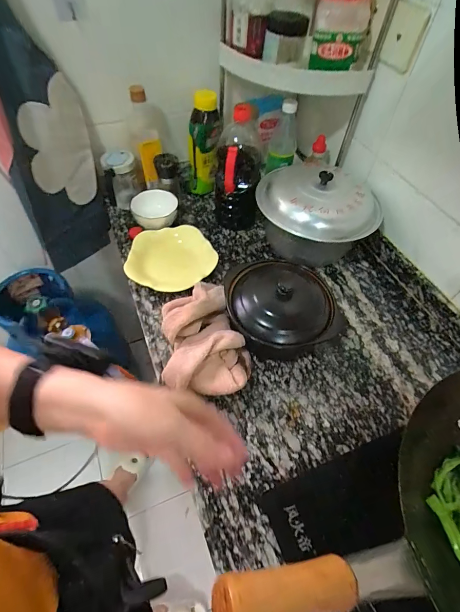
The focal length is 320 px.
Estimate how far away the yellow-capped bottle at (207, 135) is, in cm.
83.5
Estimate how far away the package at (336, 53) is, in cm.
60.4
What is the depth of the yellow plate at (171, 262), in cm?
72.9
